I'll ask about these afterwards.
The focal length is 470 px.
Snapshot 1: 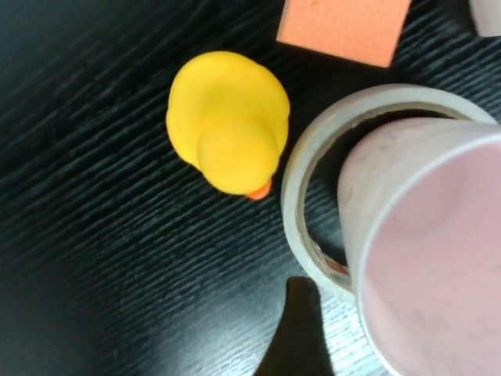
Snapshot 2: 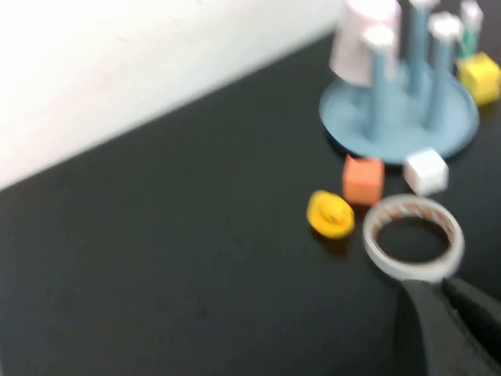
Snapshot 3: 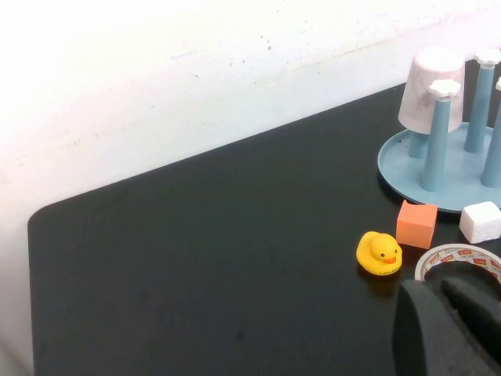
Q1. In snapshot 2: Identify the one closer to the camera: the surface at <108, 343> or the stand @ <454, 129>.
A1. the surface at <108, 343>

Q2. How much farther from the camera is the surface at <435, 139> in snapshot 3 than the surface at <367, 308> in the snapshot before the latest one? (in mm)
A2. 109 millimetres

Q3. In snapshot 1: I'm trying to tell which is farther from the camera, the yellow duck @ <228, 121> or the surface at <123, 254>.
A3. the surface at <123, 254>

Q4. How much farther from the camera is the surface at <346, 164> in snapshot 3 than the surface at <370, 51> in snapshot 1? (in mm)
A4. 492 millimetres

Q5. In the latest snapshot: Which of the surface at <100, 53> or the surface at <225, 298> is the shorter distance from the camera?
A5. the surface at <225, 298>

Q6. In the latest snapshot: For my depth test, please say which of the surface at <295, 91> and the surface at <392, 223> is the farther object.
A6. the surface at <295, 91>

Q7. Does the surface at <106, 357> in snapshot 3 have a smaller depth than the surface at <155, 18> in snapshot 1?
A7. no

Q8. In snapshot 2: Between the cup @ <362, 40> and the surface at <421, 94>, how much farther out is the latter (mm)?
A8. 103 millimetres

